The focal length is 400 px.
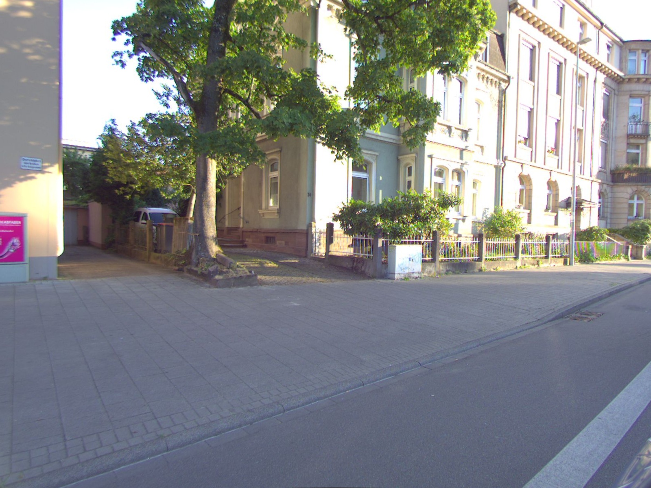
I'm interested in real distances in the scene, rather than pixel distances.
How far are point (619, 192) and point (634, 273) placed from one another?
20.3 meters

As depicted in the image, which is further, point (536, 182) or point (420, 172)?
point (536, 182)

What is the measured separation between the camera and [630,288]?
12.0 meters

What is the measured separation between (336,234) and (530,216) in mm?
14858

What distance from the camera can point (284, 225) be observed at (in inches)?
618

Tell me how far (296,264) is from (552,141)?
21135 mm

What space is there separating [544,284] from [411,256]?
12.6 feet

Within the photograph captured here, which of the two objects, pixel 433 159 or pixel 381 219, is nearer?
pixel 381 219

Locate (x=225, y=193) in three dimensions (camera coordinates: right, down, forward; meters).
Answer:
(-5.01, -2.42, 20.37)

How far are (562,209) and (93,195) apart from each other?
27.4 m

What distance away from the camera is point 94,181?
62.6 ft

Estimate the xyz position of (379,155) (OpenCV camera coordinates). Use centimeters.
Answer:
(218, -345, 1628)

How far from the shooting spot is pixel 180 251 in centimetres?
1159

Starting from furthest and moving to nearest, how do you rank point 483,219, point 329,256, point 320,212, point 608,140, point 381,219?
point 608,140 → point 483,219 → point 320,212 → point 329,256 → point 381,219

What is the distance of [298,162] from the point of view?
48.8ft

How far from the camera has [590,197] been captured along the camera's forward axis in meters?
28.6

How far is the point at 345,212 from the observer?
12.7 metres

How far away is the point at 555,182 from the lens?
25.9 metres

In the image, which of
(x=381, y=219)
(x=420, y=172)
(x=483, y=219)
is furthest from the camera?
(x=483, y=219)

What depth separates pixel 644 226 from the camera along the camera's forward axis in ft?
85.8

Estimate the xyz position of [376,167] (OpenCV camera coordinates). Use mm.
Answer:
(2074, -2957, 16192)

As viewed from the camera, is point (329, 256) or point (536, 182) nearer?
point (329, 256)

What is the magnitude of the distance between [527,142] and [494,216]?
5931 mm
